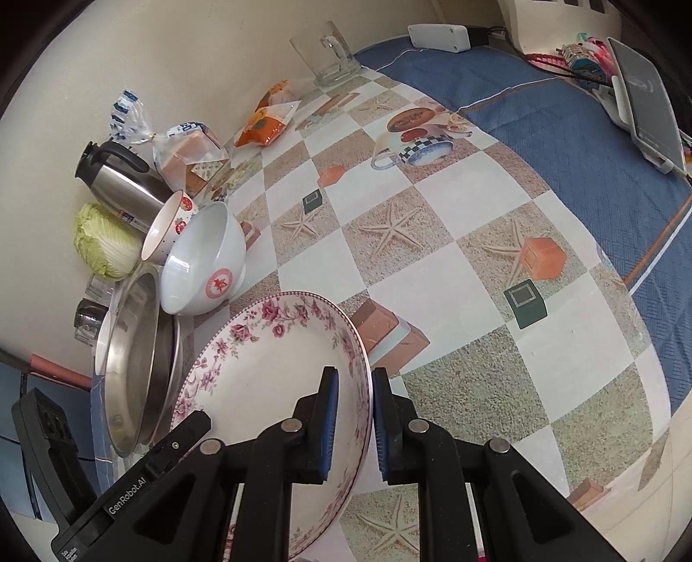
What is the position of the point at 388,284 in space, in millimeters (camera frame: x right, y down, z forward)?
(24, -13, 168)

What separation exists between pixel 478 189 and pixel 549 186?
0.181ft

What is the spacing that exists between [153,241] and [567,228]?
1.577 ft

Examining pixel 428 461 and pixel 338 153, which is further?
pixel 338 153

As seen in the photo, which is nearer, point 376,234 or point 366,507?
point 366,507

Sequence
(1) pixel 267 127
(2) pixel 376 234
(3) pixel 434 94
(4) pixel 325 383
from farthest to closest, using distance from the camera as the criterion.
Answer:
1. (1) pixel 267 127
2. (3) pixel 434 94
3. (2) pixel 376 234
4. (4) pixel 325 383

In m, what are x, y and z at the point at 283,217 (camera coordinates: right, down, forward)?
(-0.066, -0.086, 0.245)

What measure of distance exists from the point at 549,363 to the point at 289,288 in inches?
7.37

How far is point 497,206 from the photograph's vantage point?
0.148 m

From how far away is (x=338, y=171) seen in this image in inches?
9.11

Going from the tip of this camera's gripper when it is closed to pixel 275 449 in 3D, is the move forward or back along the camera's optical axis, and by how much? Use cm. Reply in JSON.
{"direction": "back", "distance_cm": 6.2}

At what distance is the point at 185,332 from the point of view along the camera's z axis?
0.265 meters

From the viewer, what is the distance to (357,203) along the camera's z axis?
205 mm

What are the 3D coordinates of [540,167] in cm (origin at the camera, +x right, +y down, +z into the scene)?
(14.0, -10.1, 13.9)

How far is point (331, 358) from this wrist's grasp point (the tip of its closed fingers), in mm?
28

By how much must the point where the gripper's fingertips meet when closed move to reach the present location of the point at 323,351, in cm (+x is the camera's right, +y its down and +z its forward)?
(-1.8, -0.8, 3.1)

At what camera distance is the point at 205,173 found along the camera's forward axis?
38.3 centimetres

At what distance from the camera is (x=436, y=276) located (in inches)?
6.12

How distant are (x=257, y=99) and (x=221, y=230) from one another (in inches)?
15.89

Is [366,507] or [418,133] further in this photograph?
[418,133]

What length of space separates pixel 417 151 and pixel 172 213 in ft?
1.155

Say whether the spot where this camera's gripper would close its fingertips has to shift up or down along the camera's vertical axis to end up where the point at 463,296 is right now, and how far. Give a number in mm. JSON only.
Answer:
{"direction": "up", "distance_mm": 41}

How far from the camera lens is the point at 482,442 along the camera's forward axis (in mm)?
113

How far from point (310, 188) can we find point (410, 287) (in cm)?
15.1

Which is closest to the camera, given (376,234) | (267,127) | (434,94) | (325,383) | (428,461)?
(428,461)

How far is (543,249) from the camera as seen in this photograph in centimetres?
12.6

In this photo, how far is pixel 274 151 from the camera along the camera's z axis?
31.5 cm
